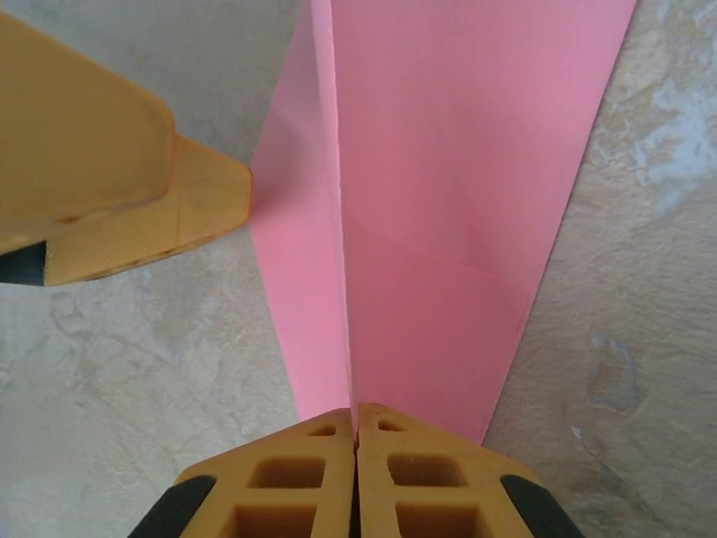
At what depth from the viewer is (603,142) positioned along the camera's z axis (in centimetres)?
8.8

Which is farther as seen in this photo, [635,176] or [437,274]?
[437,274]

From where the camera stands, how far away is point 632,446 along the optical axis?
0.08 meters

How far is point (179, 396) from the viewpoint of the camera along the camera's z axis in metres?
0.16

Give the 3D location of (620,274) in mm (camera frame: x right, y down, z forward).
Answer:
(51, 1, 84)

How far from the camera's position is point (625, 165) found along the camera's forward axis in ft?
0.28

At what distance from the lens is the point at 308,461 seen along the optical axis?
0.07 metres

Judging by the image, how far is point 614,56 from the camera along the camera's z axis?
8.8 centimetres

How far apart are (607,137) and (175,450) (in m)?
0.17

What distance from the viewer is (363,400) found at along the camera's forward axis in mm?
111

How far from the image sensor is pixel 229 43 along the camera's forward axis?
0.16 meters

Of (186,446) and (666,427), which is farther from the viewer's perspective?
(186,446)

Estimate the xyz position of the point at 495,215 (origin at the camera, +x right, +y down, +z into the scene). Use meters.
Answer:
(0.032, -0.011, 0.100)

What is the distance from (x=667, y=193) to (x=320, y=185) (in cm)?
8.4

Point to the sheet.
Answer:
(448,168)

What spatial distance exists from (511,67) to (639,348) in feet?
0.21

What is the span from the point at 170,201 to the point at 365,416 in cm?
7.8

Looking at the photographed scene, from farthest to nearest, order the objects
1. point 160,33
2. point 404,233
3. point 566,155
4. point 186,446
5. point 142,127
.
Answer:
point 160,33
point 186,446
point 404,233
point 566,155
point 142,127
